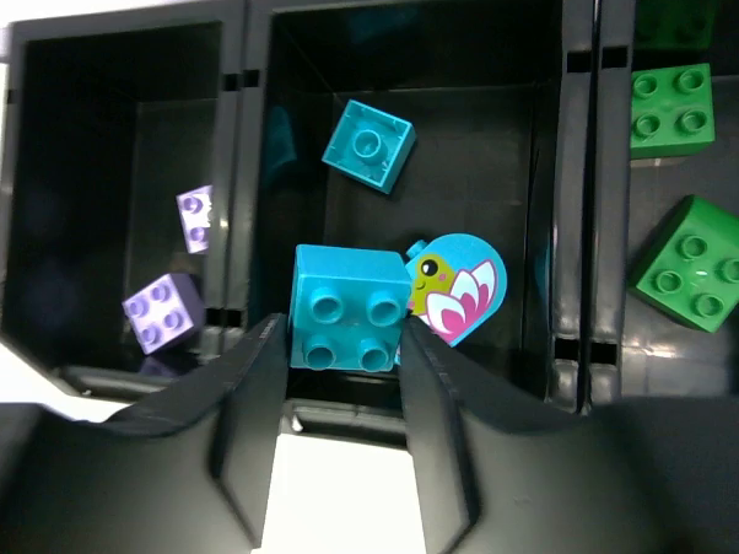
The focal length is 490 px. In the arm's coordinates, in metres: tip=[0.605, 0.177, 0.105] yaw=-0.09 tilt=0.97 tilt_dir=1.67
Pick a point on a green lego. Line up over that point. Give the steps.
Green lego: pixel (688, 274)
Where the gripper would land: (342, 324)
Offset right in the picture ≈ 0.119 m
Offset up in the picture ≈ 0.017 m
Picture right, in the arm's axes = (cos(yaw), sin(yaw)) = (cos(-0.09), sin(-0.09)) = (0.996, -0.090)
Picture up, in the arm's axes = (-sin(yaw), cos(yaw)) = (0.090, 0.996)
Move = offset right * picture right + offset up * picture up = 0.119 * (0.996, -0.090) + 0.017 * (0.090, 0.996) = (0.120, 0.006) m
New position = tip + move = (0.605, 0.177) + (0.120, 0.006) = (0.725, 0.183) m
Length of the move = sqrt(0.120^2 + 0.006^2) = 0.120 m
Lined up before moving (within 0.02 m)? 0.120 >= 0.02, so no
